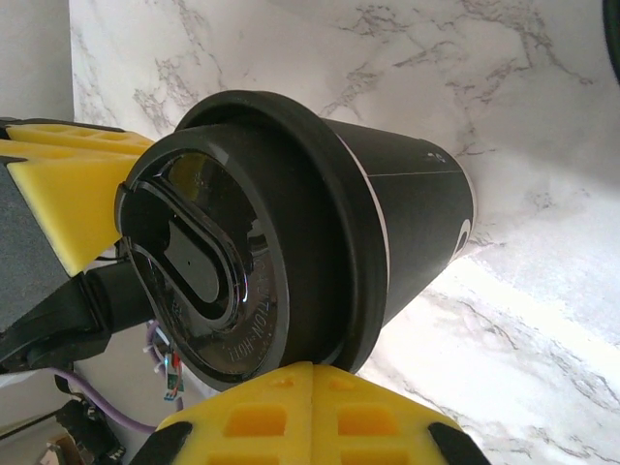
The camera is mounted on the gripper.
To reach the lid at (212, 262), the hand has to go left.
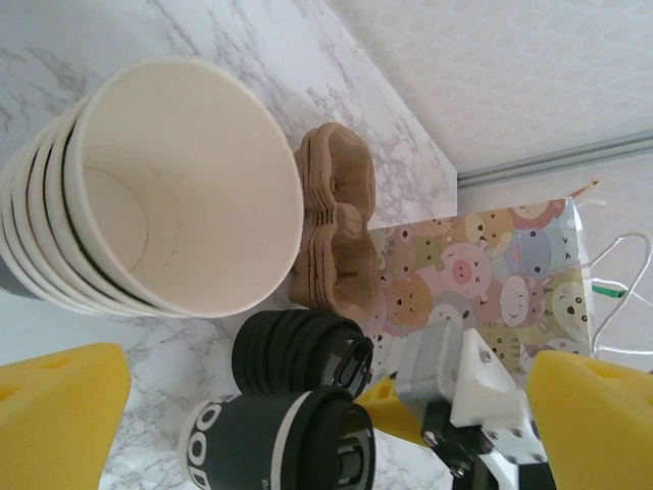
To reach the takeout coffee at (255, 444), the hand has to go left.
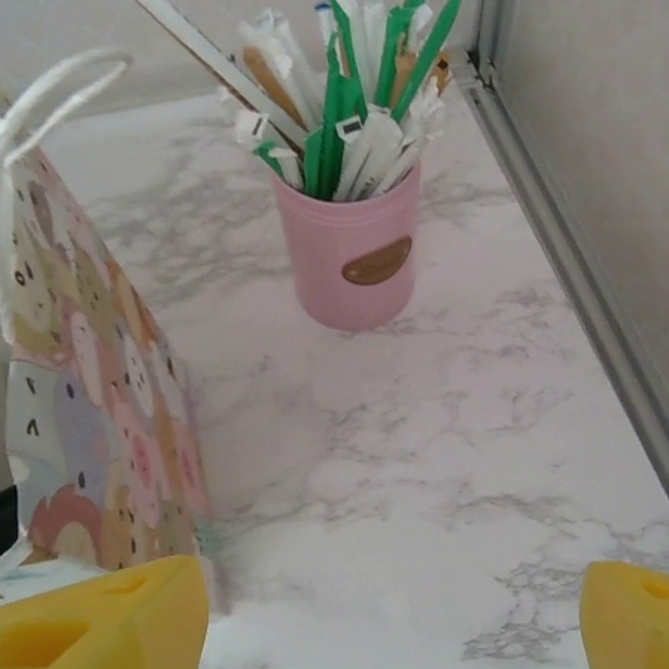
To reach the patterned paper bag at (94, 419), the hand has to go left.
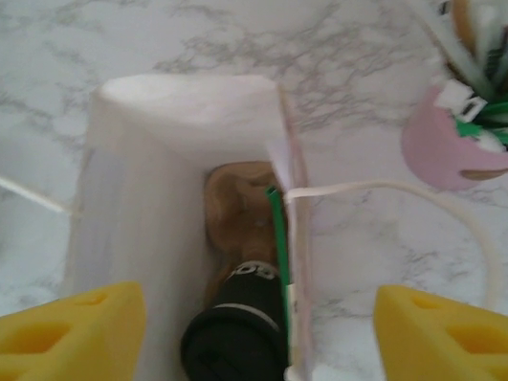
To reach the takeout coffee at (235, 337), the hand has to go left.
